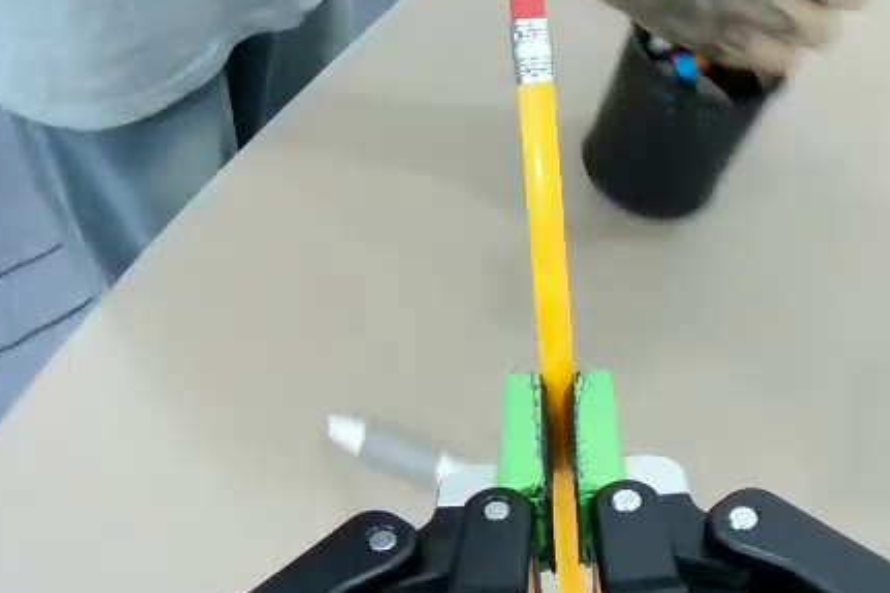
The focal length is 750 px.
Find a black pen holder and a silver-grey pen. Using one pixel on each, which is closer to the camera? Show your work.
Black pen holder: pixel (665, 137), depth ≈ 35.0 cm
Silver-grey pen: pixel (387, 449), depth ≈ 29.9 cm
Depths: 29.9 < 35.0
Closer: silver-grey pen
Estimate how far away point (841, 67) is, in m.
0.509
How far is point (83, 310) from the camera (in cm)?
119.1
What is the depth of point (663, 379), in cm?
34.9
